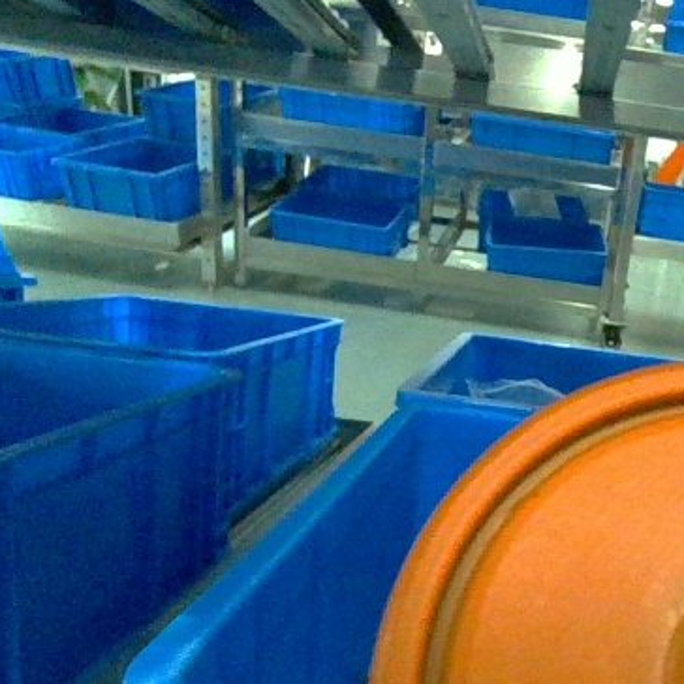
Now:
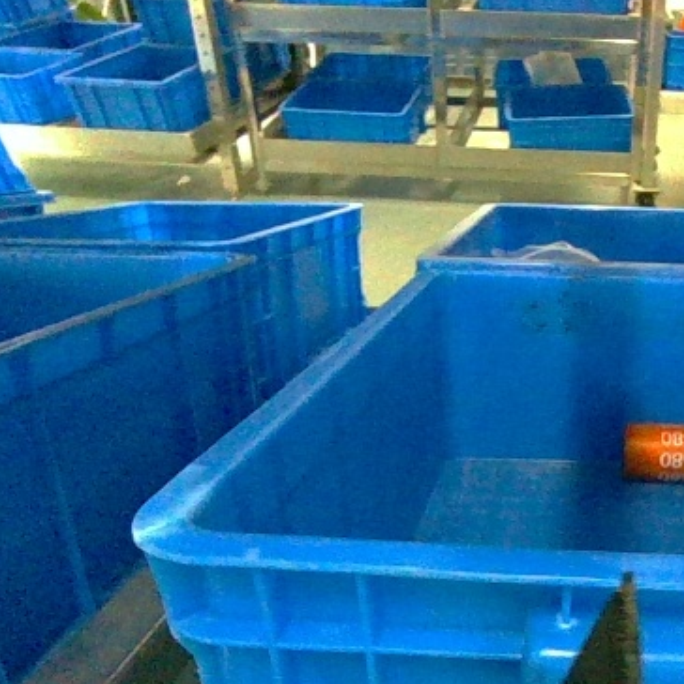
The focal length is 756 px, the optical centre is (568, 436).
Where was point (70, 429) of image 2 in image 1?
[36, 540]
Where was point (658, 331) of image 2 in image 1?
hidden
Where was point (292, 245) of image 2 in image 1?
[273, 356]
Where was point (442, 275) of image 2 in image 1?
[421, 411]
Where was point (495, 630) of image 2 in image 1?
out of view
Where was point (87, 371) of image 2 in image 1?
[63, 482]
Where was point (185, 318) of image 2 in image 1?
[164, 429]
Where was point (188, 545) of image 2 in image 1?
out of view
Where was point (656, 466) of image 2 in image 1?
hidden
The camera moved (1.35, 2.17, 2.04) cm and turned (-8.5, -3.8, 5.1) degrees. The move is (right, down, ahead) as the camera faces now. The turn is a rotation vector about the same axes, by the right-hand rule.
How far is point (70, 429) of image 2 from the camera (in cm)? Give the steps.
Match in image 1: (36, 540)
Lens distortion: small
Corrected for the turn = (36, 540) rotated by (8.5, 3.8, -5.1) degrees = (120, 467)
Shift in x = 120 - 70 = 50 px
Pixels from centre = 120 - 568 = -448 px
Depth = (focal length * move right - pixels from centre * move ahead) / shift = (756 * 1.35 - (-448) * 2.04) / 50 = (1020.6 - (-913.92)) / 50 = 1934.52 / 50 = 38.7 cm
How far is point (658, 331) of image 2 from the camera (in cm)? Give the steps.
Match in image 1: hidden, so can't triangulate
Depth by eye: about 58.8 cm
